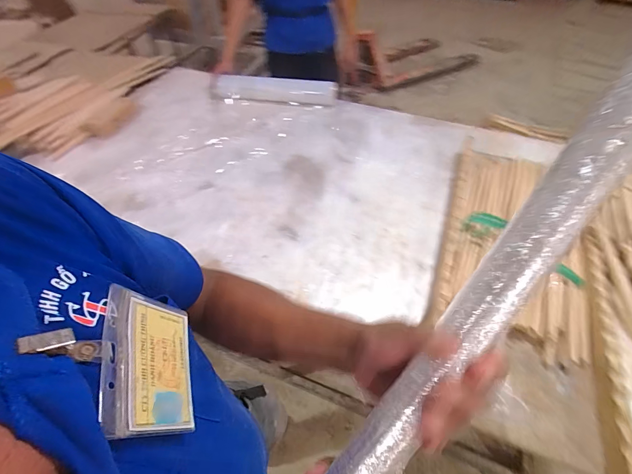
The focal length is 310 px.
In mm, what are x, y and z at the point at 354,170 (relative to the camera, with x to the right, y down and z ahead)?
(130, -227, 1074)

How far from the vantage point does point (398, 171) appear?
3.607ft

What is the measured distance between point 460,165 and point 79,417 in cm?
113.4

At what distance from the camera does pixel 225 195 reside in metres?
0.994

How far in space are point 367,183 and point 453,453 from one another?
3.548 ft

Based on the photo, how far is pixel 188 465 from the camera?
0.239 m

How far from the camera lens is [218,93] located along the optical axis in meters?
1.360

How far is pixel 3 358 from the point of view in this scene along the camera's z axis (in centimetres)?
14.9

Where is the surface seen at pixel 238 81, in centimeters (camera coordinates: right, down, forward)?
(-33.4, -67.3, 135.4)

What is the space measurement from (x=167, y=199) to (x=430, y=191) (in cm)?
84.0

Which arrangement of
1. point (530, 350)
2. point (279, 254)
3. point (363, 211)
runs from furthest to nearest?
1. point (363, 211)
2. point (279, 254)
3. point (530, 350)

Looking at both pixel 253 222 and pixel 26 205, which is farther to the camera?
pixel 253 222

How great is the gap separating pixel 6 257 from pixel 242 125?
1168mm

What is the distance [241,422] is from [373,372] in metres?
0.167

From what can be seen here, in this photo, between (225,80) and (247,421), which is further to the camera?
(225,80)

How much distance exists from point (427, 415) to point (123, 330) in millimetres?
223

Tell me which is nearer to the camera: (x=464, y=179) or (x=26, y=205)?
(x=26, y=205)

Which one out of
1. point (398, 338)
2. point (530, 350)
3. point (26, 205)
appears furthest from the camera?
point (530, 350)

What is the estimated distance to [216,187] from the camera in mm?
1012

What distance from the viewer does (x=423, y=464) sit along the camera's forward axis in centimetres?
116.2

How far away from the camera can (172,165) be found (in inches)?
41.72

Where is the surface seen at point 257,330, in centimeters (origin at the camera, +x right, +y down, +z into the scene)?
(-7.0, 11.2, 37.4)

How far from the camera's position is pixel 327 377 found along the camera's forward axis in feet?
4.452
